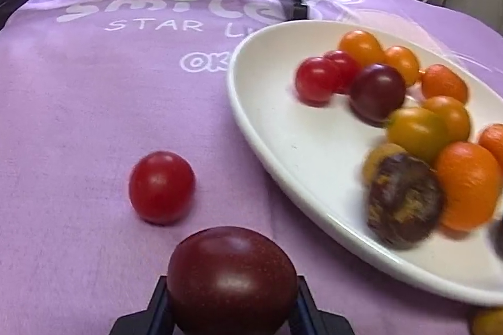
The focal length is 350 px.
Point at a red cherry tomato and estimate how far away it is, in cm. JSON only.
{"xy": [160, 187], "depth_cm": 14.6}
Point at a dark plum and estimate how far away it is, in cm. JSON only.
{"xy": [231, 288], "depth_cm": 9.5}
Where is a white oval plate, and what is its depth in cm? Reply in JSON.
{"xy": [293, 145], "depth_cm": 19.1}
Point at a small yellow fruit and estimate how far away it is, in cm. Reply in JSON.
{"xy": [498, 325], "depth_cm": 12.0}
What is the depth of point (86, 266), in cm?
14.0
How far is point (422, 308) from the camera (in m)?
0.141
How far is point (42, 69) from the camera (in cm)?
22.6
